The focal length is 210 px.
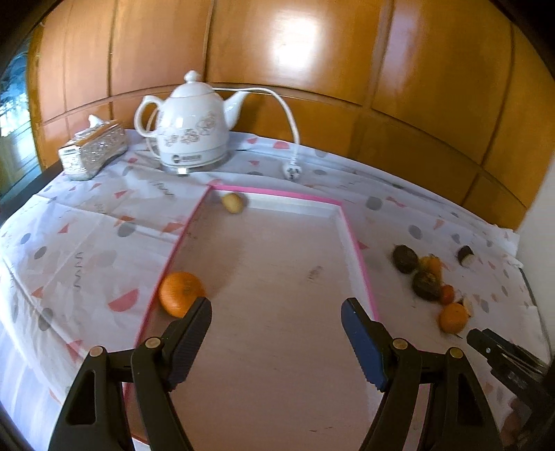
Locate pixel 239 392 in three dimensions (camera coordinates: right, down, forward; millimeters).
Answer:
(-27, 113, 129)

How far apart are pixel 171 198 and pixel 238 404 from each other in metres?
0.283

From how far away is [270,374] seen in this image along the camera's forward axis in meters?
0.143

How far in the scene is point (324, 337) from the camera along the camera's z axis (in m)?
0.171

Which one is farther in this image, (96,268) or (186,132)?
(186,132)

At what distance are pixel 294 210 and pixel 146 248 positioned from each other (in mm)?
202

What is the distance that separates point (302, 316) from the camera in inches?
7.27

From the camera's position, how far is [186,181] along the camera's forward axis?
32.5 cm

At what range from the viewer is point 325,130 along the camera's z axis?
42.8 centimetres

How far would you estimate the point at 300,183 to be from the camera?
37.4 centimetres

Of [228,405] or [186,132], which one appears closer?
[228,405]

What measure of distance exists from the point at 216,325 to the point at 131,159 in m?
0.454

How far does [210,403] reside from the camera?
4.65 inches

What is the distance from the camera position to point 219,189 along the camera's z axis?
0.280m

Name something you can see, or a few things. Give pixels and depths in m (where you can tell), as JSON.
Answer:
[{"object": "mandarin", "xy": [180, 293], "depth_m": 0.148}, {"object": "silvery tissue box", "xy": [92, 151]}, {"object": "small yellow fruit", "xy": [232, 202], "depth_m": 0.273}, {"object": "loose plug", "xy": [290, 171], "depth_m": 0.374}, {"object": "white kettle", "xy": [188, 133], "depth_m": 0.308}, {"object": "white cloth", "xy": [86, 221]}]

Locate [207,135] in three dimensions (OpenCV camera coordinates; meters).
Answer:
(-0.118, -0.185, 0.326)

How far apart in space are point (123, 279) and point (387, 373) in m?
0.239

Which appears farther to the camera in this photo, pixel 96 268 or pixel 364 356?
pixel 96 268
